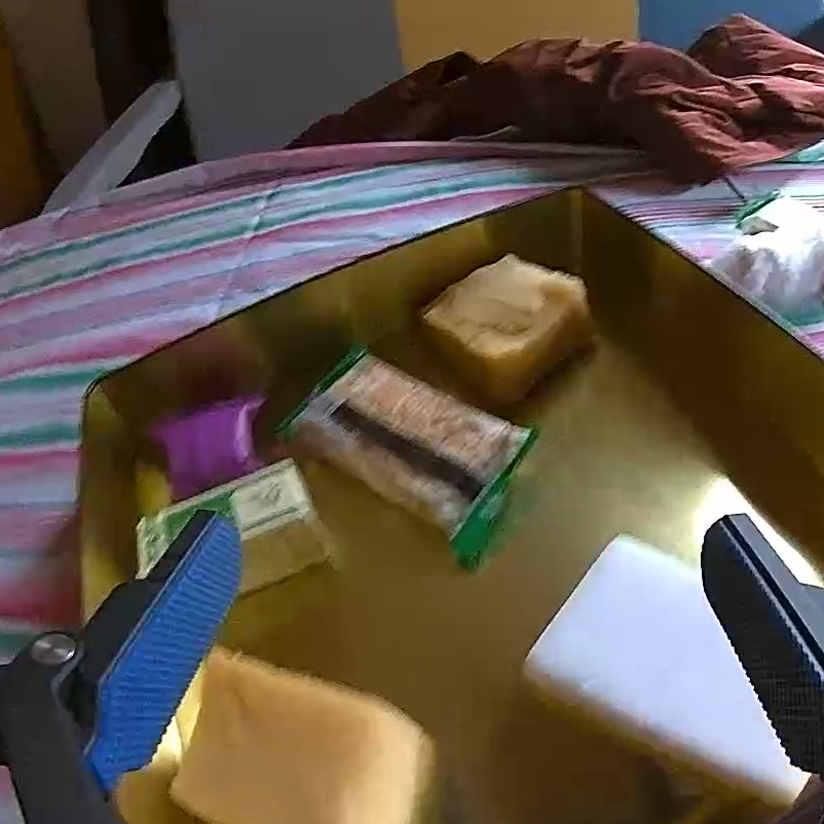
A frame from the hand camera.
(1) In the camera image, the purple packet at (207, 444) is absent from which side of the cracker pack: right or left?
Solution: right
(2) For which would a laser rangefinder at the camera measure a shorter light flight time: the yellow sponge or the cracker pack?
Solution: the yellow sponge
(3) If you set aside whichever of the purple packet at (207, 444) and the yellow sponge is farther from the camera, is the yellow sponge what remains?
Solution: yes
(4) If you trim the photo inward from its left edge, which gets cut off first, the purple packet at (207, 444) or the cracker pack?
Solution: the purple packet
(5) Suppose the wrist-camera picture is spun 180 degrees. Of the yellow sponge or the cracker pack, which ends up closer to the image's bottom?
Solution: the cracker pack
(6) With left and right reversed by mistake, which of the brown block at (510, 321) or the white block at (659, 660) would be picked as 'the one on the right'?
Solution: the brown block
